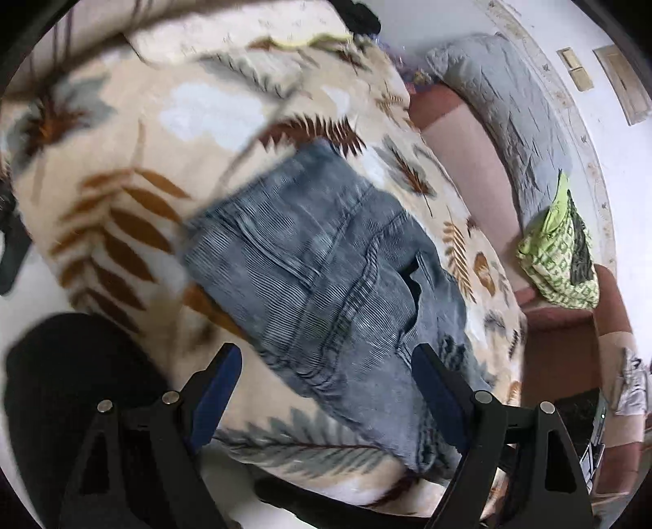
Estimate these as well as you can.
(1) The spot at x=375, y=208: less than 40 centimetres from camera?
A. Yes B. No
Solution: A.
(2) Find the depth of the spot at x=410, y=94.
A. 111.0 centimetres B. 74.4 centimetres C. 165.4 centimetres D. 50.0 centimetres
Solution: D.
(3) Guess how far the spot at x=173, y=214 is from the lens.
A. 21.7 centimetres B. 12.2 centimetres C. 6.8 centimetres
Solution: B.
(4) What distance is the spot at x=207, y=198 from the camera at?
A. 6.5 centimetres B. 13.6 centimetres C. 28.1 centimetres D. 58.2 centimetres
Solution: B.
(5) The spot at x=375, y=208 is how far from the spot at x=401, y=292?
A. 11.5 centimetres B. 4.0 centimetres C. 6.8 centimetres
Solution: C.
(6) the depth at the spot at x=236, y=444?
A. 12.6 centimetres B. 26.5 centimetres C. 18.3 centimetres D. 8.7 centimetres
Solution: A.
(7) From the camera, how far is the spot at x=127, y=403?
A. 16.2 centimetres B. 8.5 centimetres C. 4.4 centimetres
Solution: B.
(8) Could you work out the distance between the spot at x=410, y=94 and the spot at x=236, y=444?
A. 75.9 centimetres B. 504.6 centimetres C. 142.7 centimetres D. 268.3 centimetres
Solution: A.
